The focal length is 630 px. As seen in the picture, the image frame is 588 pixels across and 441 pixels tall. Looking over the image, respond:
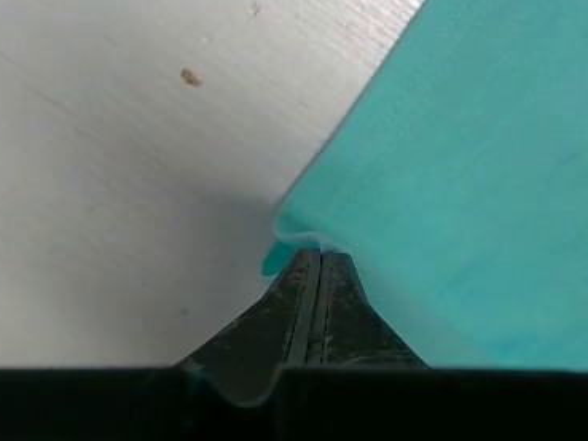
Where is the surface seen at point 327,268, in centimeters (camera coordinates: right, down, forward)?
(0.7, 1.0, 13.1)

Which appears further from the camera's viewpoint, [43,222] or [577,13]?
[43,222]

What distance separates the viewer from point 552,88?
195 mm

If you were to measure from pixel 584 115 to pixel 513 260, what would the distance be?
54 mm

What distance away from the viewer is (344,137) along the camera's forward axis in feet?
0.67

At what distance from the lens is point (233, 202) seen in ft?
0.69

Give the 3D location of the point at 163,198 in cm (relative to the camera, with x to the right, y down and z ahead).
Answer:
(-4.3, -0.8, 21.1)

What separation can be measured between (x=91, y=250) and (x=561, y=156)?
0.526 ft

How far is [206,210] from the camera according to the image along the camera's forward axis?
0.21 meters

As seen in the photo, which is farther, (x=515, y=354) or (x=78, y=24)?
(x=515, y=354)

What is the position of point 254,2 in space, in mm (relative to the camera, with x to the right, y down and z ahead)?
(-12, -68, 194)

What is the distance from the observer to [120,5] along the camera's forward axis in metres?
0.20

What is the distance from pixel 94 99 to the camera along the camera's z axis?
0.667ft

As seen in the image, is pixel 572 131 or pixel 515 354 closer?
pixel 572 131

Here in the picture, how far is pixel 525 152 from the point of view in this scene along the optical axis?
20.1cm

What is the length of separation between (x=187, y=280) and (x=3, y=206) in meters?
0.06

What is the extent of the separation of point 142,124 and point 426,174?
0.308 ft

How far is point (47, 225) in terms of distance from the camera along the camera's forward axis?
0.704 ft

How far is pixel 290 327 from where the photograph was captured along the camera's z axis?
0.10 metres

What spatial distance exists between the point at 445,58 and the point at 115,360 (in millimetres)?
153

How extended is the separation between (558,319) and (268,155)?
0.12 meters
